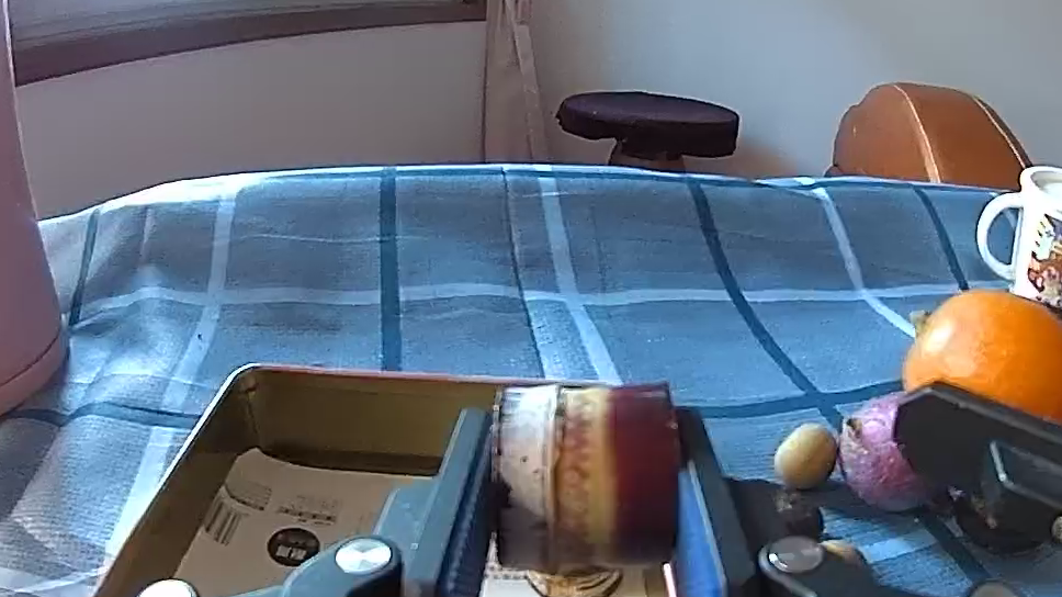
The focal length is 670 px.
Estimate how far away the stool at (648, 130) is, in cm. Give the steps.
Physical span ~ 58.3 cm
Opposite edges: (556, 119), (736, 142)
Apparent span = sqrt((736 - 556)**2 + (142 - 119)**2) = 181 px
Depth = focal length * physical span / apparent span = 670 * 58.3 / 181 = 215.8 cm
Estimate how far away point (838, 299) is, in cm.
42.3
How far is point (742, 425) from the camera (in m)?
0.298
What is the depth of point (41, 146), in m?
0.829
